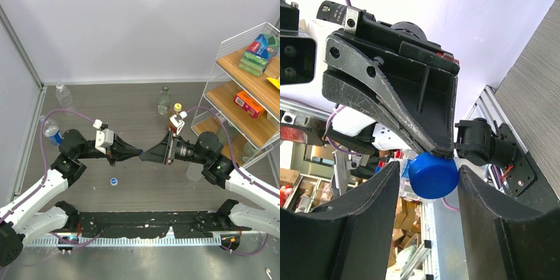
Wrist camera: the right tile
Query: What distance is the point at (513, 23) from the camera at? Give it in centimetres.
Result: about 63.0 cm
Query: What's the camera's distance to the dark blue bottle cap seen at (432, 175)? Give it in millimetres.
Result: about 131 mm
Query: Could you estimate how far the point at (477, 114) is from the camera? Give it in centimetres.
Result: about 75.4 cm
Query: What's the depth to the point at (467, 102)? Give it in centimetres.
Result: about 78.7 cm
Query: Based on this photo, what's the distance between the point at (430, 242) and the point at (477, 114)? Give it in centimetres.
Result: about 48.0 cm
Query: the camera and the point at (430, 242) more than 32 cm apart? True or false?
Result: true
